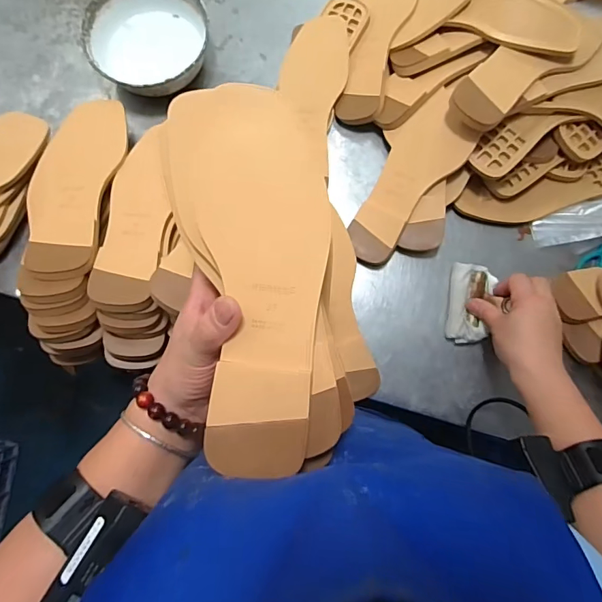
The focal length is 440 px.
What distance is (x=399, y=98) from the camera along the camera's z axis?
1.757 ft

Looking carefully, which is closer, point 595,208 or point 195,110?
point 195,110

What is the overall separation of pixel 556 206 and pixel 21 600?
643mm

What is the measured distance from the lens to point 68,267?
42.6 centimetres

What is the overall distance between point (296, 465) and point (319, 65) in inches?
19.18

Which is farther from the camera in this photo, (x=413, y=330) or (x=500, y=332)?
(x=413, y=330)

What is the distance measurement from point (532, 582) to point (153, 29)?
26.23 inches

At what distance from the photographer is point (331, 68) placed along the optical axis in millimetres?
545

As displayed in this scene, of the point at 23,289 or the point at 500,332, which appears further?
the point at 500,332

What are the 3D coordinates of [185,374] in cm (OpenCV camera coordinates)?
(-7.8, 4.9, 30.0)

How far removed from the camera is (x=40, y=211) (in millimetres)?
469

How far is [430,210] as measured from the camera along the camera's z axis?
532 millimetres

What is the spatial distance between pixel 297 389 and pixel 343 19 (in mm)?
505

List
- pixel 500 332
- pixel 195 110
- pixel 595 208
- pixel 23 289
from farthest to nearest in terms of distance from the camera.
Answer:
pixel 595 208
pixel 500 332
pixel 23 289
pixel 195 110

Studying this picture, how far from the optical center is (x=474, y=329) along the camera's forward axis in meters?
0.532

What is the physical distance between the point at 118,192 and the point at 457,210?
411 mm

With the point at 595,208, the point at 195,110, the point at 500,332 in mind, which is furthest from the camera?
the point at 595,208

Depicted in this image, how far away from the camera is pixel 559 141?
0.524 metres

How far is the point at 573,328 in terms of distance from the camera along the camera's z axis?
20.81 inches

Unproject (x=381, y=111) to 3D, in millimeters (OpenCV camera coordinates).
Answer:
(102, -242, 543)

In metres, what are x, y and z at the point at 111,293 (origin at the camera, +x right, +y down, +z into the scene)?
(-0.188, -0.008, 0.433)

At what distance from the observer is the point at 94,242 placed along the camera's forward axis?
43.1cm

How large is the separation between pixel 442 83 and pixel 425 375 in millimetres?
360
